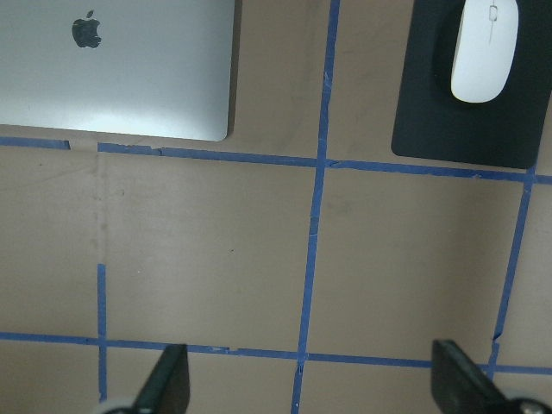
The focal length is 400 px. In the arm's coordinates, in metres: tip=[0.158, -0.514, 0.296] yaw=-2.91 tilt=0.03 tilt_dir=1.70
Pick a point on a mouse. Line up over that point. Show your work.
Mouse: pixel (487, 32)
Going straight down, the gripper lands at: (289, 220)
Offset right in the image ≈ 0.203 m
Offset up in the image ≈ 0.194 m
Image right, in the arm's axes = (cos(yaw), sin(yaw)) = (cos(-2.91), sin(-2.91)) = (-0.973, -0.230)
Image up, in the arm's axes = (-sin(yaw), cos(yaw)) = (0.230, -0.973)
Move = offset right * image right + offset up * image up = 0.203 * (-0.973, -0.230) + 0.194 * (0.230, -0.973) = (-0.153, -0.235) m
Goal = tip + move = (0.158, -0.514) + (-0.153, -0.235) = (0.005, -0.749) m
Length of the move = sqrt((-0.153)^2 + (-0.235)^2) = 0.280 m
Lined up before the move (within 0.02 m)? 0.280 >= 0.02, so no
